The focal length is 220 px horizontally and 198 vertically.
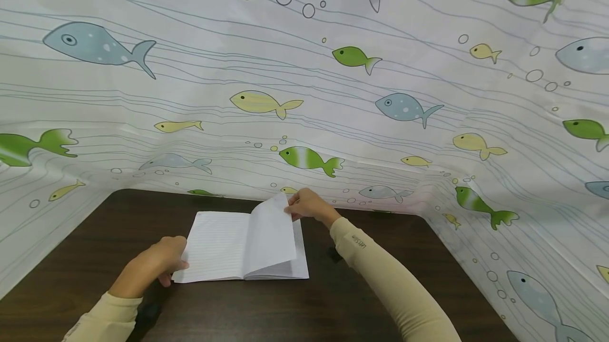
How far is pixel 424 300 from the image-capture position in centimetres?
32.0

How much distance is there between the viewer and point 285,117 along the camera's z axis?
1.653 ft

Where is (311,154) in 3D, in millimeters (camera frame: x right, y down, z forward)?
(8, -49, 583)

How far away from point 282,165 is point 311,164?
3.19 inches

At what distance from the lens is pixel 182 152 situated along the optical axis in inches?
20.88

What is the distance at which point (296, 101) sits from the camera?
480 mm

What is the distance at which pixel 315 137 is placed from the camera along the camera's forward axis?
0.556 meters

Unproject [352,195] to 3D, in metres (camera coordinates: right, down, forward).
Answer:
(0.136, 0.083, 0.681)

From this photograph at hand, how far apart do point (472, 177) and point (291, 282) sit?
1.952 ft

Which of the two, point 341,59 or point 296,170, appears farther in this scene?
point 296,170

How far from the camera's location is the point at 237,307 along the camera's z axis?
1.426ft

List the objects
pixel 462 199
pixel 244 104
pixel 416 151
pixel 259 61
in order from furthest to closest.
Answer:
pixel 462 199 → pixel 416 151 → pixel 244 104 → pixel 259 61

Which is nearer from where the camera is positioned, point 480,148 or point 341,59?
point 341,59

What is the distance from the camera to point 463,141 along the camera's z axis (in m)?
0.606

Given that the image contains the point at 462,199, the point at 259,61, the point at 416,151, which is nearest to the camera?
the point at 259,61

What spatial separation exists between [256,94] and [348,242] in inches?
14.30

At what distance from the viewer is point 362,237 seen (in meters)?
0.403

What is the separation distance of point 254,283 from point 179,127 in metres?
0.402

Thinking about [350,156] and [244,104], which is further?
[350,156]

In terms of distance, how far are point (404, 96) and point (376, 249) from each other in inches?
14.58

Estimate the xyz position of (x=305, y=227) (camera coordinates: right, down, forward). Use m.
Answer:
(-0.009, 0.186, 0.650)

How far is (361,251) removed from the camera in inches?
14.98

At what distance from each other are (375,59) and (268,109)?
24.6 cm
